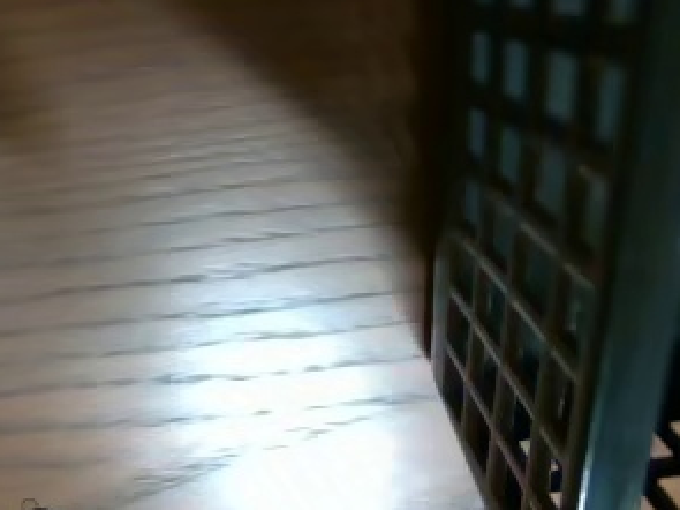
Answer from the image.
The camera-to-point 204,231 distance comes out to 14.9 centimetres.
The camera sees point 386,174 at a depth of 15.3 centimetres.
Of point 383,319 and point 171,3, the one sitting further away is point 383,319.
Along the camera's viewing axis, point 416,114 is 15.0 centimetres out.
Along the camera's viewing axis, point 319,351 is 16.4 centimetres out.
